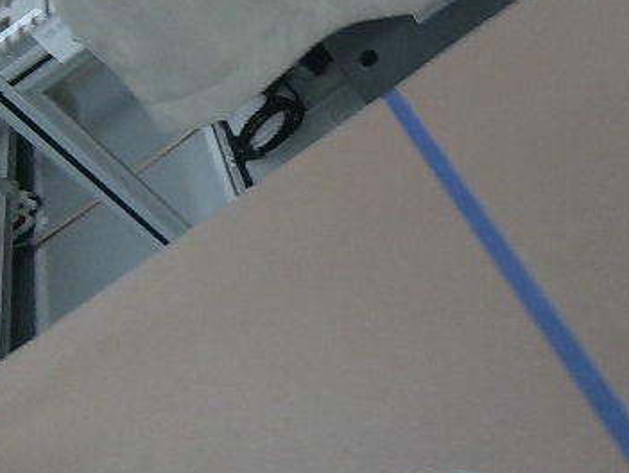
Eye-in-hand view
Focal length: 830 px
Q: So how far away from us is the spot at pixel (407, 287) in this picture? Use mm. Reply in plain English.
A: Seen from the camera, the spot at pixel (407, 287) lies at a depth of 406 mm.
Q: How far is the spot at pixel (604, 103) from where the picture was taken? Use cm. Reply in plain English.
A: The camera sees the spot at pixel (604, 103) at a depth of 40.2 cm.
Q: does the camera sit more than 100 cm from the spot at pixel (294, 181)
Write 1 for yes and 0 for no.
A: 0
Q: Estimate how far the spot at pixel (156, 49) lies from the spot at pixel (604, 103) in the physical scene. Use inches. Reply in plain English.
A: In the real scene, the spot at pixel (604, 103) and the spot at pixel (156, 49) are separated by 29.3 in, point to point.
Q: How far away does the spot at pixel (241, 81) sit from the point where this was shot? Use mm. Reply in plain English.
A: Measured from the camera, the spot at pixel (241, 81) is 1103 mm away.
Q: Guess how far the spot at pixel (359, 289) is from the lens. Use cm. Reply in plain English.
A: The distance between the lens and the spot at pixel (359, 289) is 42.3 cm.
